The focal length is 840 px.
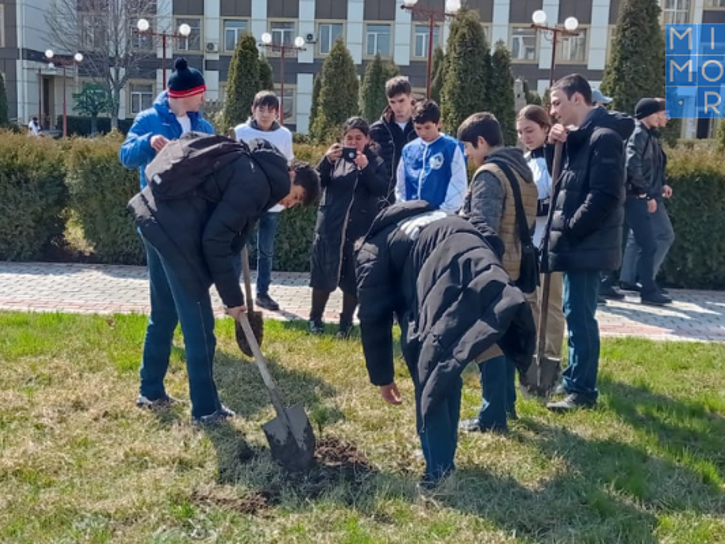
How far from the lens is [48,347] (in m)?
6.20

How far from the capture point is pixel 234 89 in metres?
16.0

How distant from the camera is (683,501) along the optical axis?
396 centimetres

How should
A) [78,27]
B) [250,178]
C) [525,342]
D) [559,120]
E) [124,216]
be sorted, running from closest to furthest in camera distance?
1. [525,342]
2. [250,178]
3. [559,120]
4. [124,216]
5. [78,27]

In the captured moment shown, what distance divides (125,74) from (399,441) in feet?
121

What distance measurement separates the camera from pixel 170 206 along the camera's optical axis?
14.0ft

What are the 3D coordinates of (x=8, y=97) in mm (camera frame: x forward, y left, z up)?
(41867, 17505, 8653)

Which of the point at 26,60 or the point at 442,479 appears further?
the point at 26,60

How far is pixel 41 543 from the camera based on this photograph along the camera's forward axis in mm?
3466

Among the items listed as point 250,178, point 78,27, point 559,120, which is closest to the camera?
point 250,178

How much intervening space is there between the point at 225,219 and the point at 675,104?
21950 millimetres

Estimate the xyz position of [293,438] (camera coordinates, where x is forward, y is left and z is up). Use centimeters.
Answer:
(420, 35, -83)

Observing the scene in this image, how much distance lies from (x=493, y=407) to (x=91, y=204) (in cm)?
664

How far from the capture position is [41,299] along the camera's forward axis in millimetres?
8077

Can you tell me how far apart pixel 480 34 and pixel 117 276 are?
754cm

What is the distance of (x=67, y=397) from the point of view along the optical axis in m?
5.17

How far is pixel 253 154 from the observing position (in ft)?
13.9

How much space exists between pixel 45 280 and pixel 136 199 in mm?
5016

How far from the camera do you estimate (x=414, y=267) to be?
3.59 meters

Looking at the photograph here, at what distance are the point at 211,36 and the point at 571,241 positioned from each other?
38391mm

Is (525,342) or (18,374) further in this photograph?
(18,374)

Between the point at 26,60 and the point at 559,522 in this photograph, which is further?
the point at 26,60

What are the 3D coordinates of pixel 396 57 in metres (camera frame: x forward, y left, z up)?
(39.73, -1.61, 10.14)
